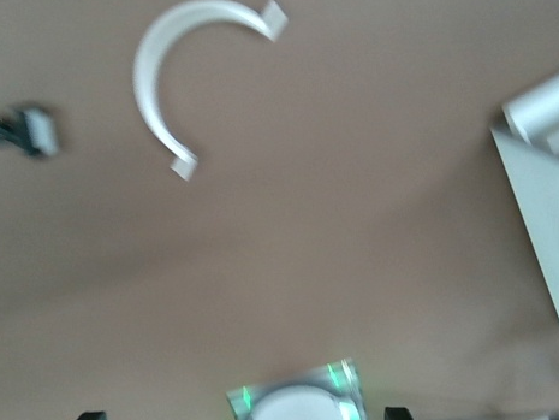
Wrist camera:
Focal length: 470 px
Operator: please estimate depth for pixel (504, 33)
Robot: 51.3 centimetres from the camera.
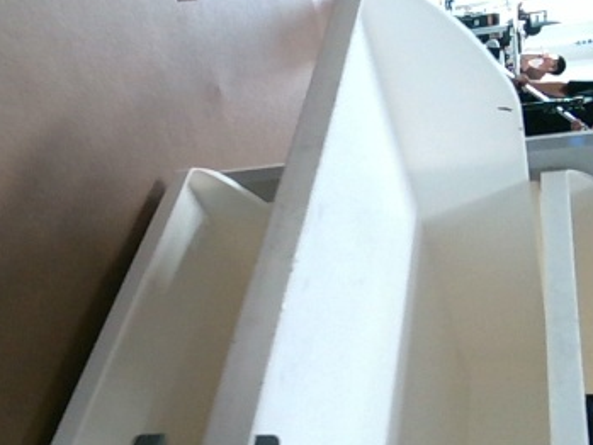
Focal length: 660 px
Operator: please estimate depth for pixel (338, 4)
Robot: 25.7 centimetres from the camera.
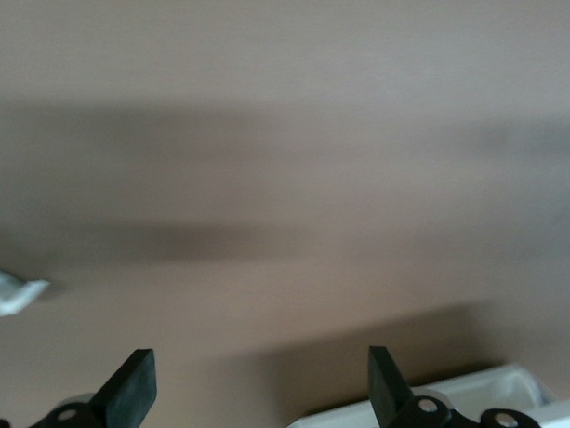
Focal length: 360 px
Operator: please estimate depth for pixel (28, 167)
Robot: 27.9 centimetres from the camera.
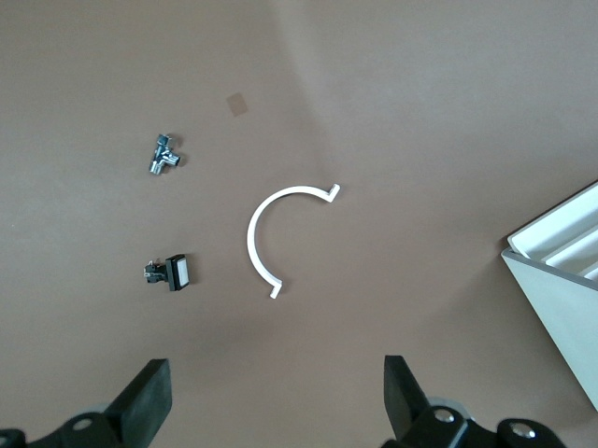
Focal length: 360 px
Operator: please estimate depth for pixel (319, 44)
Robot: 52.3 centimetres from the camera.
